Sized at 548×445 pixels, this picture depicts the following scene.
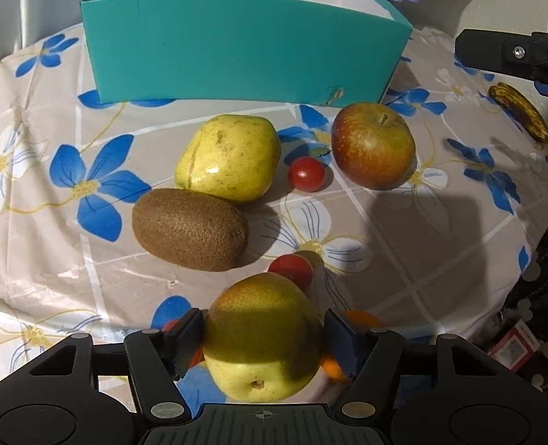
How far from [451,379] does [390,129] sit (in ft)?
0.63

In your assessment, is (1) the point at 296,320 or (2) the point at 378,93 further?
(2) the point at 378,93

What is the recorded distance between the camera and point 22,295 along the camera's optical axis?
163 millimetres

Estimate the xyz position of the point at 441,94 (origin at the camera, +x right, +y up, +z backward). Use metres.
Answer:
(0.237, 0.183, -0.388)

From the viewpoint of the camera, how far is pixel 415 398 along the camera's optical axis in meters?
0.06

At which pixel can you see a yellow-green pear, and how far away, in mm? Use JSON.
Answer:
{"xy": [261, 320], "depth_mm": 122}

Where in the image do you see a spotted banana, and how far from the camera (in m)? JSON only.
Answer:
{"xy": [521, 113], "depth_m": 0.413}

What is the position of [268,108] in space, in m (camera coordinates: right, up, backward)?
(-0.005, 0.109, -0.294)

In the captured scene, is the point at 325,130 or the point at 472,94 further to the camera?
the point at 472,94

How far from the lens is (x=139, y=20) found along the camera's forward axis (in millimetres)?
200

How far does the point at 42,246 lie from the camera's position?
0.603ft

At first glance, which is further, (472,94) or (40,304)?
(472,94)

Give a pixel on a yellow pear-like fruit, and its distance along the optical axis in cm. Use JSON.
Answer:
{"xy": [229, 158], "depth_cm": 18.7}

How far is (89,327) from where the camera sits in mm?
165

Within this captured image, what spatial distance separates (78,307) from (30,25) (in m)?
0.43

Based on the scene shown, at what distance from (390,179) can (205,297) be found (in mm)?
154

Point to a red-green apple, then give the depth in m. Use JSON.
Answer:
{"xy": [373, 145], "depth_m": 0.216}

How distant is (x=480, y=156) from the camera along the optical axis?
33.0 centimetres

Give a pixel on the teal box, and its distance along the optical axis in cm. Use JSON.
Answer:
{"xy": [244, 48], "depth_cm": 24.3}

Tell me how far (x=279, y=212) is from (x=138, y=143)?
0.429 ft

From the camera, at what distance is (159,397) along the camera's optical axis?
62 mm

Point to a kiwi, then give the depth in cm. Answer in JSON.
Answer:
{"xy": [190, 230], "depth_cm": 17.0}

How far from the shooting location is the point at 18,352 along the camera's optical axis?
0.14 metres
